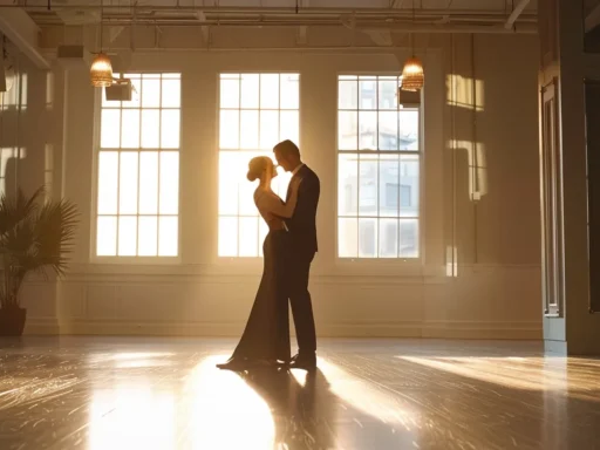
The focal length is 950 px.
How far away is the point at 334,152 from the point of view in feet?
42.3

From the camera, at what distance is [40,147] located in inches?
497

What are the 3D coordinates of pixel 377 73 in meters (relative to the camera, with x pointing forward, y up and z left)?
(13.04, 2.08, -1.06)

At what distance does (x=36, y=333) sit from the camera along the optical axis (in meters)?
12.4

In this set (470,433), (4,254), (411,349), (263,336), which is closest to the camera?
(470,433)

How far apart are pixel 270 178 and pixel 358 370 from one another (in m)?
1.24

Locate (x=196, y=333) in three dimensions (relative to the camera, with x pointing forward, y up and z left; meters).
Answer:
(12.58, -1.44, 1.38)

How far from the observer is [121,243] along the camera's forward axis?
42.5 ft

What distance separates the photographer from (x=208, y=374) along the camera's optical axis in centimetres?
500

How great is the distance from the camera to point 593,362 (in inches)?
253

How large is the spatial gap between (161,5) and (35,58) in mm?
1950

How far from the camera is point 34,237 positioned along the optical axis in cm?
1161

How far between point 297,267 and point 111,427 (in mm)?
2937

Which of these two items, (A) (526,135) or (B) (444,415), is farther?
(A) (526,135)

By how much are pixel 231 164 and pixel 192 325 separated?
88.4 inches

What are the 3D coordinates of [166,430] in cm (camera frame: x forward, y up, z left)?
(256, -56, 36)

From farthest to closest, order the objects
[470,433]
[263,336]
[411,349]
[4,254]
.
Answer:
[4,254], [411,349], [263,336], [470,433]

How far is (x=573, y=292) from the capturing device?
24.8 feet

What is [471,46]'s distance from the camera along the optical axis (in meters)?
12.9

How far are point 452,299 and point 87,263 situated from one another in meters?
4.90

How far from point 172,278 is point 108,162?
1875mm

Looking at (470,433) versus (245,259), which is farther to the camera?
(245,259)

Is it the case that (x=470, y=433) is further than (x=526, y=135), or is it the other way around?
(x=526, y=135)
